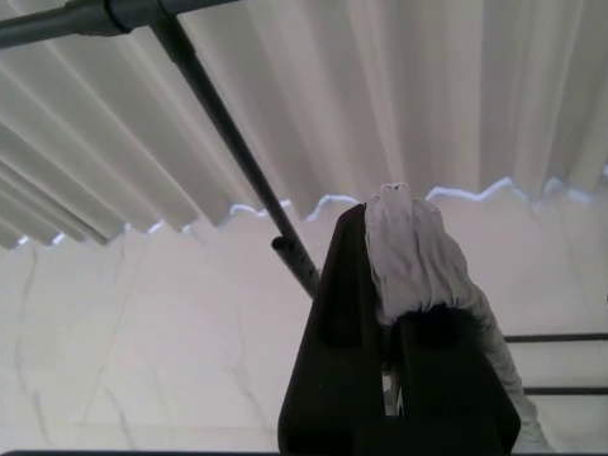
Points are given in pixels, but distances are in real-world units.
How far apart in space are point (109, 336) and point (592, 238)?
5.561 ft

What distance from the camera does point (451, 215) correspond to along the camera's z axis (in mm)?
1384

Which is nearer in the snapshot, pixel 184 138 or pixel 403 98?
pixel 403 98

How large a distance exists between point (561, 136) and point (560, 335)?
1.868 ft

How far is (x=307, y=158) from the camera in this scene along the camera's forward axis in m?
1.40

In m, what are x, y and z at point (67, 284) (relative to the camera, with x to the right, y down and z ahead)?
(-0.970, 0.234, 1.765)

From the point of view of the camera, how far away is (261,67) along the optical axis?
3.645ft

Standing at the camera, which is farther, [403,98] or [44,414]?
[44,414]

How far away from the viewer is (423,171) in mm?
1351

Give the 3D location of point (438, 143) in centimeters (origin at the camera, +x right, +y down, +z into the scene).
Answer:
(42.7, -26.5, 125.7)

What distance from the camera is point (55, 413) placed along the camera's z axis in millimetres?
1464

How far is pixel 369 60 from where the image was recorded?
3.416 feet

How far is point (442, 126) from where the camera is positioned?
3.927 feet

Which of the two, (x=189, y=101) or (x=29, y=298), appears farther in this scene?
(x=29, y=298)

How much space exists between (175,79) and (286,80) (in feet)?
1.00

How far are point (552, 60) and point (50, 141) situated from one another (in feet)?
4.97

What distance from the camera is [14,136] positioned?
1407mm

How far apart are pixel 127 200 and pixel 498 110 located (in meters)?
1.36

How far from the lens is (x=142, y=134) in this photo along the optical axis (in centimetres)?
134.3

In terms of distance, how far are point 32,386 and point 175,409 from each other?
0.61m

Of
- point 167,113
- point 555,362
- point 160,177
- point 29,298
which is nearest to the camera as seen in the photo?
point 555,362

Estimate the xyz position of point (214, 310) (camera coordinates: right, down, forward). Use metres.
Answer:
(-0.312, 0.296, 1.484)

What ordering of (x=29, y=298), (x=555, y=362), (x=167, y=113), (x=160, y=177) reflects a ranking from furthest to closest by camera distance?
(x=29, y=298)
(x=160, y=177)
(x=167, y=113)
(x=555, y=362)
